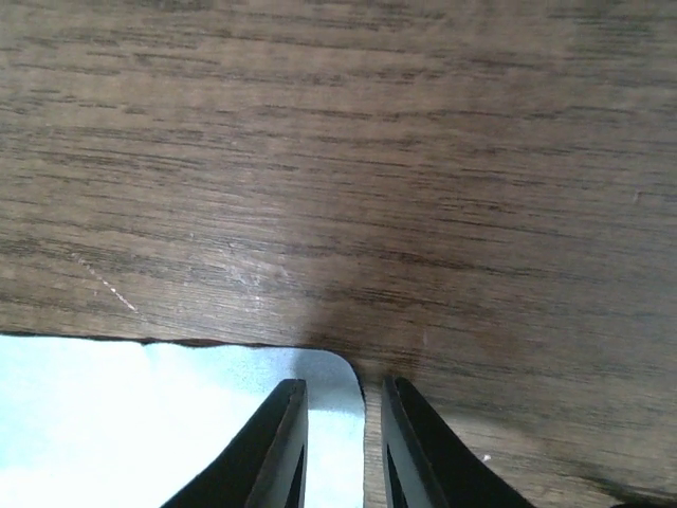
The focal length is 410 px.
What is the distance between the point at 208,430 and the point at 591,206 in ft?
0.337

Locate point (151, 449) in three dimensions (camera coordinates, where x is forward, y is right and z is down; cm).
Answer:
(11.3, -5.1, 5.4)

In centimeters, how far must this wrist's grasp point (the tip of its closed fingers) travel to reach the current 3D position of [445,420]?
2.5

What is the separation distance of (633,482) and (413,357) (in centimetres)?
6.1

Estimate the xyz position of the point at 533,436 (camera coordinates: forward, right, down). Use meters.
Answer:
(0.095, 0.046, 0.042)

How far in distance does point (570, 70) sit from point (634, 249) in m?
0.035

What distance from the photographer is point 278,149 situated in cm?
7.9

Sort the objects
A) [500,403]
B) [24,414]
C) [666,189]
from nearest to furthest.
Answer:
[666,189]
[500,403]
[24,414]

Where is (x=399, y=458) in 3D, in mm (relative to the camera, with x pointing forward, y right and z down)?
(76, 12, 38)

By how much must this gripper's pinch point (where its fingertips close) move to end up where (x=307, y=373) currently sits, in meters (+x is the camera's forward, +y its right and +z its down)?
(0.002, -0.008, -0.007)

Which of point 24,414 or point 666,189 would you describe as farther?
point 24,414

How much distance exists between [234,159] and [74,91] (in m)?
0.034

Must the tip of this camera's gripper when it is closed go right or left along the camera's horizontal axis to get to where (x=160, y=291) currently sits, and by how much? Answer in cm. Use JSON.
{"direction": "left", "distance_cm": 4.2}

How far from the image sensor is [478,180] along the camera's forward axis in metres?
0.076

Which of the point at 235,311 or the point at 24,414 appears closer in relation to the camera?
the point at 235,311

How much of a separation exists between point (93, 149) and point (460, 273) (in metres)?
0.079

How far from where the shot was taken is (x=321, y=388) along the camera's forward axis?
98 millimetres

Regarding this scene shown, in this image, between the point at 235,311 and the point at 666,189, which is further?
the point at 235,311

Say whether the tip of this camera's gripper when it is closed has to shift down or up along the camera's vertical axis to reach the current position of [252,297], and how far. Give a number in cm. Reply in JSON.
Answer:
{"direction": "up", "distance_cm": 2.5}

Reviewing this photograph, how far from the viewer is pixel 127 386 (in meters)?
0.106

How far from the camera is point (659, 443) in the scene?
9.1 centimetres

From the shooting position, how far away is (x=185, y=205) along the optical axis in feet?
0.282

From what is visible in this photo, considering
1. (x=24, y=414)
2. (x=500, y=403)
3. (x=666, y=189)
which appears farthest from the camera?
(x=24, y=414)

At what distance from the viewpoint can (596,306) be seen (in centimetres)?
8.2

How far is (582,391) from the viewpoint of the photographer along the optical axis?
0.089 metres

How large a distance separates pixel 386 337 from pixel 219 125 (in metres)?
0.056

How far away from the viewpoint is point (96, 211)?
8.9 centimetres
